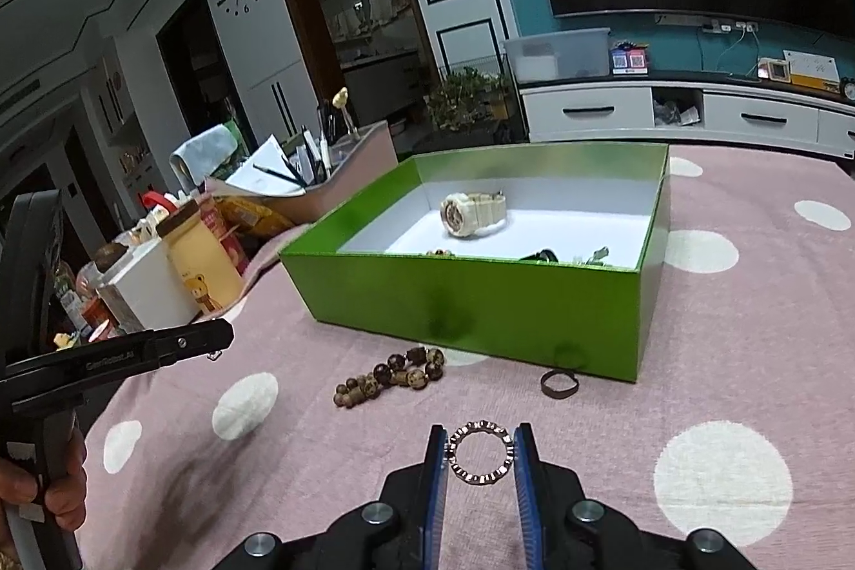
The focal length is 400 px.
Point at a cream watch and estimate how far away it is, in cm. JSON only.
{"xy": [462, 212], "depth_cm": 35.5}
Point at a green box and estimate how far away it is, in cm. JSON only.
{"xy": [584, 320], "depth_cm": 19.6}
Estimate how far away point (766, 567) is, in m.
0.116
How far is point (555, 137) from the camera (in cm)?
169.7
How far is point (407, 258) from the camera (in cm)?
22.3
